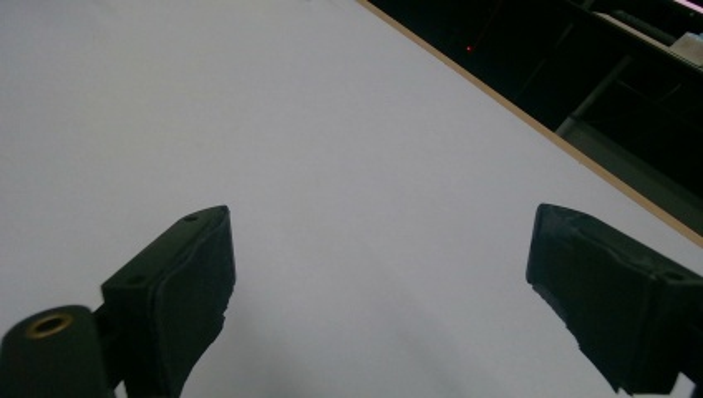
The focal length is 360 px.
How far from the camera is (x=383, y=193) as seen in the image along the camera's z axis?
23.3cm

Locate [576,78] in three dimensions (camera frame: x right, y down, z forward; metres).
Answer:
(0.946, -0.505, 1.502)

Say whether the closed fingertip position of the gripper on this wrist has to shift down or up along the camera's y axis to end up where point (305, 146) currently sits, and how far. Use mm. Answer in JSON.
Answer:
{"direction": "up", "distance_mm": 41}

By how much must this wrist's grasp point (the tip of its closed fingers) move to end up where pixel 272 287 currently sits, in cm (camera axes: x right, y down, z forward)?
(-4.3, 3.2, 4.6)

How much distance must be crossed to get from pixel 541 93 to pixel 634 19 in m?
0.462

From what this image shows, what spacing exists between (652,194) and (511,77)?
2.582 ft

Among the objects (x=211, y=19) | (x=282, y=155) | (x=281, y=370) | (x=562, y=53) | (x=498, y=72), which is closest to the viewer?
(x=281, y=370)

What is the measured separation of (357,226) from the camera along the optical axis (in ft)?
0.668

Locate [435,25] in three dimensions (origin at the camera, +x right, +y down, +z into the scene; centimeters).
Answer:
(35.9, -73.8, 152.8)

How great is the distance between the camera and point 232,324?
0.142 metres

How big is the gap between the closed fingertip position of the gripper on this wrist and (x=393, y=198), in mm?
122

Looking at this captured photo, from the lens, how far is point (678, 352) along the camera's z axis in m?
0.064

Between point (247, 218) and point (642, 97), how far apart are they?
1.705 m

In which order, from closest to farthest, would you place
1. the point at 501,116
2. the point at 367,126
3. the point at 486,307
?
1. the point at 486,307
2. the point at 367,126
3. the point at 501,116

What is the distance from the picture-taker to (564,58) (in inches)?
60.59

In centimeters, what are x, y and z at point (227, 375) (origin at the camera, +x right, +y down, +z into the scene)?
(-4.4, 6.3, 12.8)

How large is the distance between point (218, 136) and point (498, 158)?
0.240 meters

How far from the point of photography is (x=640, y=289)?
0.064 m

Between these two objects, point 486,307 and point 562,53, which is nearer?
point 486,307

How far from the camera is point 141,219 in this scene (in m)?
0.159

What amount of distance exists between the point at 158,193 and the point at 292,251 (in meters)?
0.070

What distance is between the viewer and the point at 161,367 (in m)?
0.062

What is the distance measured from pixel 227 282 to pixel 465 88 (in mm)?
402

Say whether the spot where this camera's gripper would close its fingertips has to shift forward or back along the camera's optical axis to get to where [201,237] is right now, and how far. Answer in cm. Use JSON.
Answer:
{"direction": "back", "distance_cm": 3.5}

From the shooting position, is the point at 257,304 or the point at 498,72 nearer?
the point at 257,304

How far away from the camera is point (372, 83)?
344mm
